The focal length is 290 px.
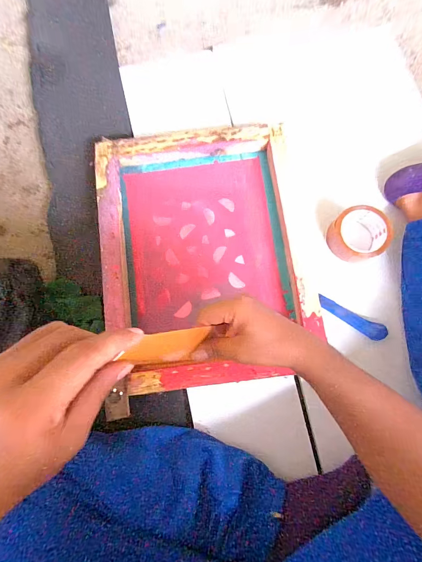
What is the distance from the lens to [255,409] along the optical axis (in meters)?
0.528

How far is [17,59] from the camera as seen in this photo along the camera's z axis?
2.055ft

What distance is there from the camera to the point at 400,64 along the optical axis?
0.617 m

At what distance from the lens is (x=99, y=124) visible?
66.6 cm

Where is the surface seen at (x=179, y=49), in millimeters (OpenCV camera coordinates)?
(-68, -504, 628)

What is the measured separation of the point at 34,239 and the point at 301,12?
75.2 centimetres

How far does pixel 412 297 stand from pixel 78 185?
2.354ft

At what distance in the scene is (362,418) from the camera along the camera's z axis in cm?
31.0

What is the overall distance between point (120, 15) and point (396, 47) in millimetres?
608

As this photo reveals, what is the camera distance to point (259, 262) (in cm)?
55.1

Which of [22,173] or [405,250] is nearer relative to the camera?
[405,250]

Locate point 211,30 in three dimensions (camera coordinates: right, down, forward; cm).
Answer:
(0.0, -53.9, 62.1)

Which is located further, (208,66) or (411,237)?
(208,66)

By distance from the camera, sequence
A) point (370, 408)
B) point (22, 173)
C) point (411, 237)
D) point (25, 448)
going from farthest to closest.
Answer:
point (22, 173)
point (411, 237)
point (370, 408)
point (25, 448)

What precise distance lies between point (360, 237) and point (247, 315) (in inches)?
15.01

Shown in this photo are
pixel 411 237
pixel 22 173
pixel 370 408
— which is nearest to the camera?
pixel 370 408

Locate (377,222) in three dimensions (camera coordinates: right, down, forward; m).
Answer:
(0.300, -0.106, 0.521)

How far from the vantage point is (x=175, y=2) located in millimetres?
644

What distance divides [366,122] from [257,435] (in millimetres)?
658

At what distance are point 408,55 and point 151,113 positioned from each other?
0.563 metres

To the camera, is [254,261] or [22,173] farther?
[22,173]

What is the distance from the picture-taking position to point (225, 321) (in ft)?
1.084

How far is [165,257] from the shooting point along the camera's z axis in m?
0.555
